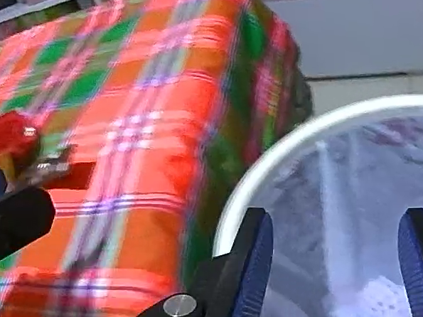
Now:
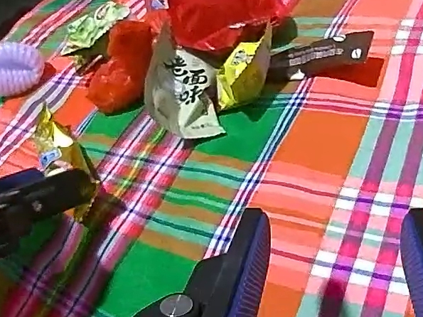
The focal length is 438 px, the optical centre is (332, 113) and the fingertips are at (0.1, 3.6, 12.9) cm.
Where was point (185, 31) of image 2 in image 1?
out of view
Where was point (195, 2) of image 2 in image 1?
out of view
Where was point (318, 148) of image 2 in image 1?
[45, 250]
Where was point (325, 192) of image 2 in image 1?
[45, 286]
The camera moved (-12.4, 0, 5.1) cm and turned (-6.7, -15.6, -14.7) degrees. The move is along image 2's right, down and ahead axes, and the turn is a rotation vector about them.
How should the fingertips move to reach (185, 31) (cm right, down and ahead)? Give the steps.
Match in image 1: out of view, so can't triangulate
Depth ≈ 28.1 cm
Right of the camera ≈ -9.9 cm
Down from the camera ≈ -5.5 cm
Offset = (right, down, depth) - fingertips = (-9.9, -5.5, 28.1) - (0.1, 3.6, 12.9) = (-10.0, -9.1, 15.2) cm
Between the fingers? no
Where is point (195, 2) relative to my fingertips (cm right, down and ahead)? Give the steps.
Match in image 1: out of view, so can't triangulate
Depth ≈ 28.8 cm
Right of the camera ≈ -9.6 cm
Down from the camera ≈ -7.7 cm
Offset = (right, down, depth) - fingertips = (-9.6, -7.7, 28.8) - (0.1, 3.6, 12.9) = (-9.7, -11.3, 15.9) cm
Between the fingers? no
